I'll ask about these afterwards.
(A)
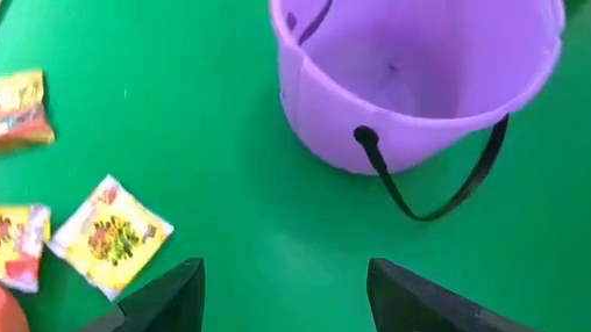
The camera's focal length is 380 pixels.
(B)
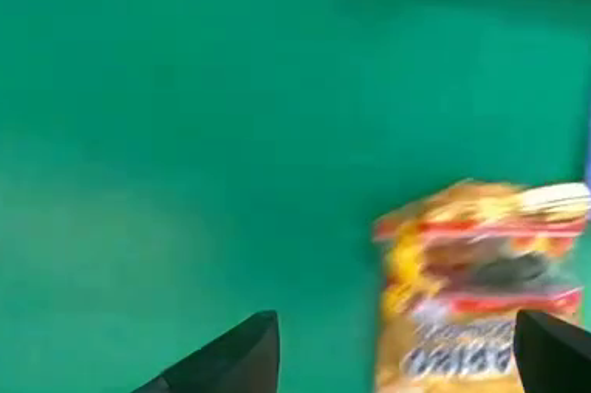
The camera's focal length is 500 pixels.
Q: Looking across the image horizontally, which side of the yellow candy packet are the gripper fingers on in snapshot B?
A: left
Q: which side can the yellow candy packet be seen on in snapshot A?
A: left
